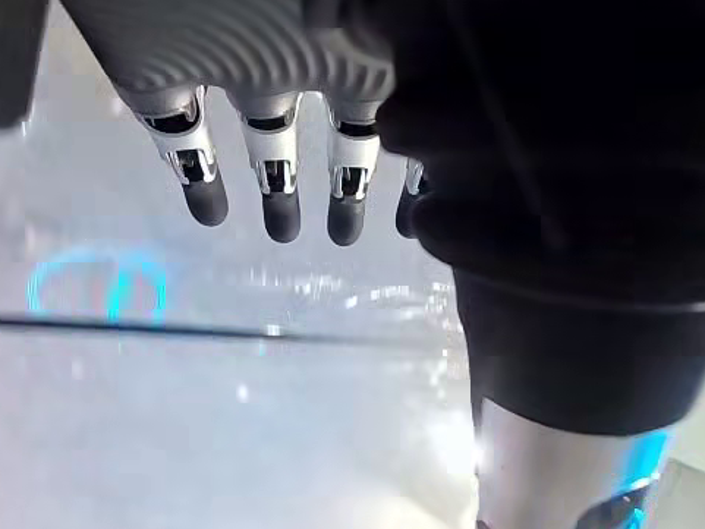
In this image, the depth of the spot at (x=0, y=59) is roughly 13.4 cm.
The depth of the spot at (x=567, y=350) is 5.4 cm.
Measured in 3D, the distance from the spot at (x=485, y=424) to the spot at (x=460, y=0) is 5.9 cm.
The photo places the spot at (x=446, y=242) at a depth of 6.2 cm.
